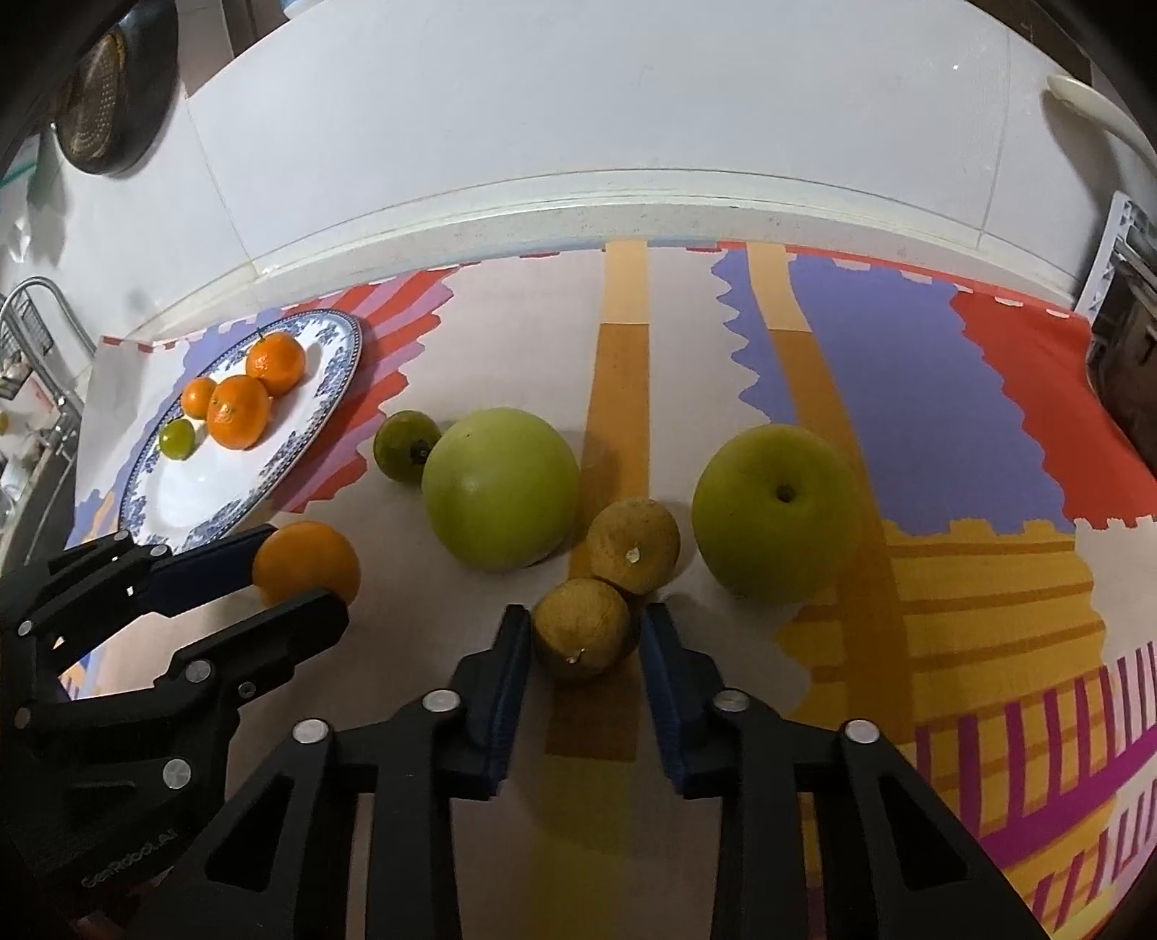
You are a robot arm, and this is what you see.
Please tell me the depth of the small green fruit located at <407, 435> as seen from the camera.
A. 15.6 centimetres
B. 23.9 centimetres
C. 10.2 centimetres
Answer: A.
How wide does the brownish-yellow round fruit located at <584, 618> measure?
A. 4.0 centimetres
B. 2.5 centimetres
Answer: B.
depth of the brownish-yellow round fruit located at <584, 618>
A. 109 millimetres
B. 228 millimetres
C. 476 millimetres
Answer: A.
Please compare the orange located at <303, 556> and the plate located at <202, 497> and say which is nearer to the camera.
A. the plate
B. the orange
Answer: B.
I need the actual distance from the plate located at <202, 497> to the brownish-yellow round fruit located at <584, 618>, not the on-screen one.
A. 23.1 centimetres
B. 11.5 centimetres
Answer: A.
